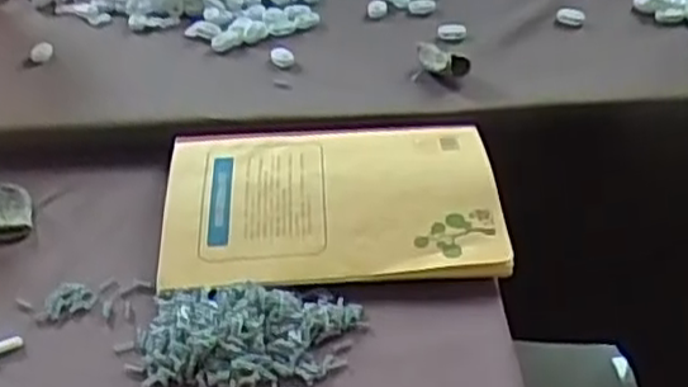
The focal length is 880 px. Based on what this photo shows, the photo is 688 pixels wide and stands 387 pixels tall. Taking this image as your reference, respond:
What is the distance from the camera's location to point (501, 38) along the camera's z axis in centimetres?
71.9

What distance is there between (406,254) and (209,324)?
124mm

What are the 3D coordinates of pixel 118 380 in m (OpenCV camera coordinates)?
(-0.122, 0.101, 0.471)

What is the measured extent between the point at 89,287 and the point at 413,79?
292mm

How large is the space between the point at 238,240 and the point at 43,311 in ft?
0.400

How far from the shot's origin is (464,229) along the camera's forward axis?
1.757ft

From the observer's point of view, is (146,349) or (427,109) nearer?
(146,349)

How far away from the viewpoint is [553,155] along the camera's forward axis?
66.0cm

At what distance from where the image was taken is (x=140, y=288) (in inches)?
20.56

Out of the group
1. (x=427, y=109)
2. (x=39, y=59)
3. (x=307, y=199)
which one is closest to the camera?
(x=307, y=199)

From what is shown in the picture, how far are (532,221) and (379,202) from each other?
212mm

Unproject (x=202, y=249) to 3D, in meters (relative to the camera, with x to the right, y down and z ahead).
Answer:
(-0.086, 0.034, 0.528)

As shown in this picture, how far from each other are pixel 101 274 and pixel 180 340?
0.087 m

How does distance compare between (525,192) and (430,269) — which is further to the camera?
(525,192)

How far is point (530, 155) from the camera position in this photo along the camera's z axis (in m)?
0.658

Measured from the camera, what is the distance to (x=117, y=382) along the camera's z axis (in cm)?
47.0

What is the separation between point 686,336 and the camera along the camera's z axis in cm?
85.3

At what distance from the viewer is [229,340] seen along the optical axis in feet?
1.560

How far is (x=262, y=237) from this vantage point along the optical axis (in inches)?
21.21

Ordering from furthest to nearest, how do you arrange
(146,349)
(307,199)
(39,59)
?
1. (39,59)
2. (307,199)
3. (146,349)

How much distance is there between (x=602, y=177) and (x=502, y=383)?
277 mm

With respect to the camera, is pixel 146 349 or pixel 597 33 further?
pixel 597 33

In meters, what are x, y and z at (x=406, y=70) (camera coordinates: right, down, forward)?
(0.049, -0.096, 0.692)
